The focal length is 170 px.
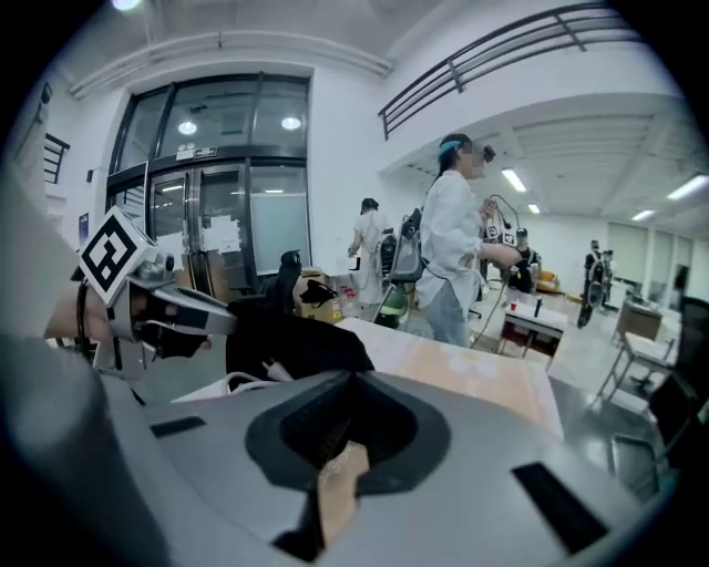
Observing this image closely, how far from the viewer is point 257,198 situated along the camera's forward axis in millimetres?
2147

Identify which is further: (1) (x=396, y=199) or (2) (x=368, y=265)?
(1) (x=396, y=199)

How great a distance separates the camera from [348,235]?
2.578 m

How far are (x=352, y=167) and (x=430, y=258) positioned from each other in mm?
2483

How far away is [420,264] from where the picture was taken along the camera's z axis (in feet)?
2.324

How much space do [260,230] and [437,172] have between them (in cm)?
347.9

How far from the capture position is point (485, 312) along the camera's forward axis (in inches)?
113.91

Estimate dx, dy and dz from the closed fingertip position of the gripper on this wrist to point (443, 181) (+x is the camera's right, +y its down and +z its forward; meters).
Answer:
(0.366, -0.487, 0.465)

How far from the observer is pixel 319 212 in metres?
2.323

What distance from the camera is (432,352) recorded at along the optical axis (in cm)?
44.2

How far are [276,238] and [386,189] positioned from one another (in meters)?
2.035

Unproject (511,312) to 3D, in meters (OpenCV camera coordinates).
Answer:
(1.463, 0.244, 1.233)

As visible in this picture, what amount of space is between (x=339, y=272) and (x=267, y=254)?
1224mm

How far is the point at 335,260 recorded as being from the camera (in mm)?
2510

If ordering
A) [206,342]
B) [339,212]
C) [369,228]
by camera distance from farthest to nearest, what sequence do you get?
1. [339,212]
2. [369,228]
3. [206,342]

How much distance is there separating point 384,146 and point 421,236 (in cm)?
257.4

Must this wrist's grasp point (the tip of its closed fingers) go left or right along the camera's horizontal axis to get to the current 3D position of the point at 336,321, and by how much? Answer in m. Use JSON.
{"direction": "left", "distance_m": 0.227}

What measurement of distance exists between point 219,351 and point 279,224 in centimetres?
196.8

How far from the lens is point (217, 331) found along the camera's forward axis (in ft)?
0.479

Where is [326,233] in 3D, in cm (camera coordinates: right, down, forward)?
(-44.7, -81.2, 243.1)

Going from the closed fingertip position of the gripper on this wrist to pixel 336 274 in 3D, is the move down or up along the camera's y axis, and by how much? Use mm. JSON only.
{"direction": "up", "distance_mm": 217}

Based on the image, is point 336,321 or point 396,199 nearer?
point 336,321

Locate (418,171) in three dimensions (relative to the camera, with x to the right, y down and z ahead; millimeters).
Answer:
(1271, -2371, 2904)

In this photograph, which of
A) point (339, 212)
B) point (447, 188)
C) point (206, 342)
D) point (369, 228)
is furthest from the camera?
point (339, 212)

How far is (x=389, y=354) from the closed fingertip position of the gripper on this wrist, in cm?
38.8

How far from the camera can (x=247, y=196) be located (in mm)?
2037

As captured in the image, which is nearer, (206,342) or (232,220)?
(206,342)
